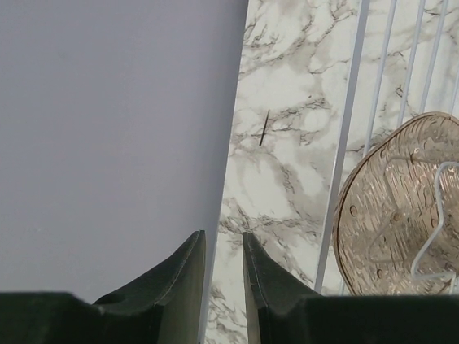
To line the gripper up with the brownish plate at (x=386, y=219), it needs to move 10 cm right.
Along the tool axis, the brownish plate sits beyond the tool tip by 4 cm.
